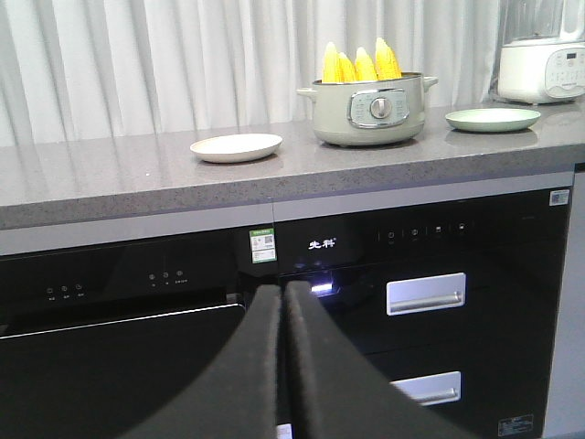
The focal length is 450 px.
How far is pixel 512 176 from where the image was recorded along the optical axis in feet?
2.746

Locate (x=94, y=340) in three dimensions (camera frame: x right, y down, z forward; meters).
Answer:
(-0.334, 0.249, 0.823)

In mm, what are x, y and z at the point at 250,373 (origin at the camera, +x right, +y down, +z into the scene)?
(-4, 25, 67)

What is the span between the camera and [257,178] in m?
0.804

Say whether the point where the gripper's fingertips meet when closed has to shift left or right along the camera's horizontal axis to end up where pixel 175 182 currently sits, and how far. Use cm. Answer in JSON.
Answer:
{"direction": "left", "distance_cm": 18.6}

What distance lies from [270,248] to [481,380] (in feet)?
1.931

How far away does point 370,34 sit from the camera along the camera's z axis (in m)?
1.410

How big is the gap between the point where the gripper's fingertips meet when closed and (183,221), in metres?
0.723

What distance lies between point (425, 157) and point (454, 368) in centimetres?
48.4

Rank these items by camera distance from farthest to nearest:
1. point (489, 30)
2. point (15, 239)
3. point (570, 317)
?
point (489, 30) → point (570, 317) → point (15, 239)

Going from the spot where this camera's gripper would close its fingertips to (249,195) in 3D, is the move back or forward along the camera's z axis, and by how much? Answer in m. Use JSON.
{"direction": "forward", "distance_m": 0.688}

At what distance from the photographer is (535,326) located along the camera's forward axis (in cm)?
96.1

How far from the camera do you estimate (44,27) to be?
4.061 ft

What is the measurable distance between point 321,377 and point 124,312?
836mm

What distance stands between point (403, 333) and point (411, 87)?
1.673ft

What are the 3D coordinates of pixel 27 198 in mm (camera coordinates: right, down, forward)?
(-426, -7, 771)

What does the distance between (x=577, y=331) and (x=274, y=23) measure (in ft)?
3.505

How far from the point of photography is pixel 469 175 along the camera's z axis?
2.729 feet

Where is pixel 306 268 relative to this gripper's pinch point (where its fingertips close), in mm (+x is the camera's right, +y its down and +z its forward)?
(49, 99, 756)

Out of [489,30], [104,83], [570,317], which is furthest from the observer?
[489,30]

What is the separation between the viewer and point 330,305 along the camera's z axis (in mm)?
890

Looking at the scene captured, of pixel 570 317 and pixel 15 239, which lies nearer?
pixel 15 239

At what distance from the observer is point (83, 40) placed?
1251 mm

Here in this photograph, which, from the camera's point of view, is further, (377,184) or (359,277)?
(359,277)

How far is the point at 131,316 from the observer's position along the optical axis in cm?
81.9

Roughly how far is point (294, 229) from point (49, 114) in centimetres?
87.1

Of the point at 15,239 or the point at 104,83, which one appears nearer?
the point at 15,239
